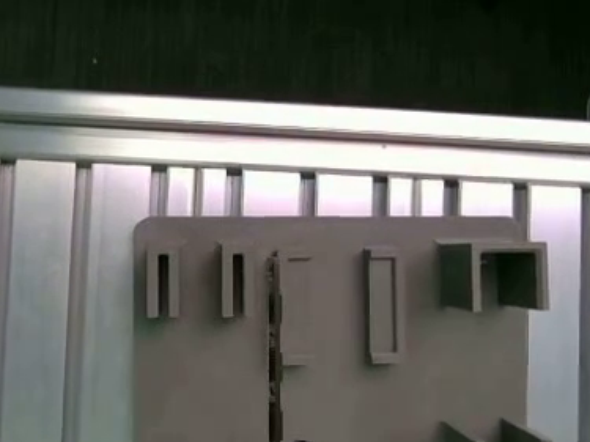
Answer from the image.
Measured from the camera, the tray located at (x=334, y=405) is 33.0 cm away.
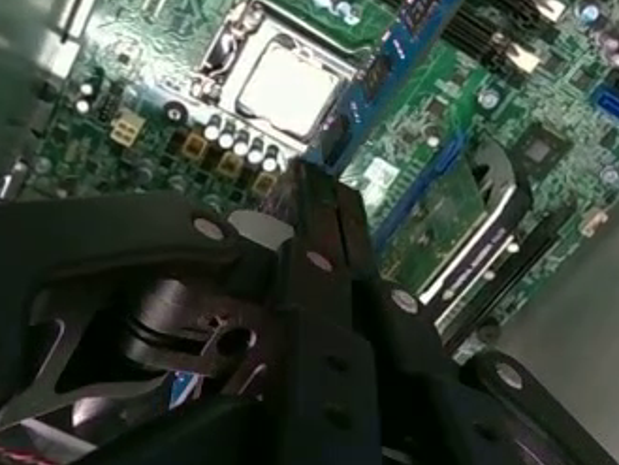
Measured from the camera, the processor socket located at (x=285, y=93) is 32.1 cm away.
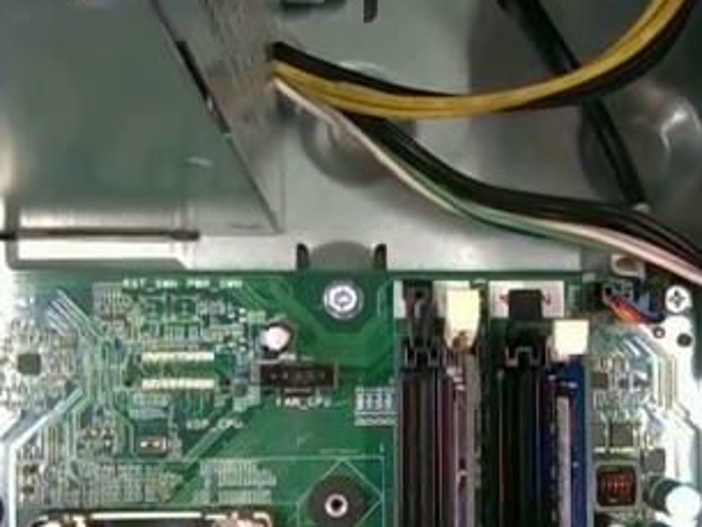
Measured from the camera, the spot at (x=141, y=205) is 17.0 cm away.
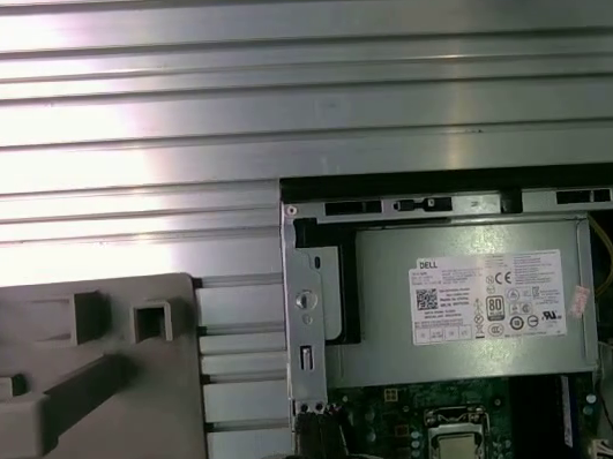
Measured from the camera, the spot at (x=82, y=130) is 37.8 cm away.
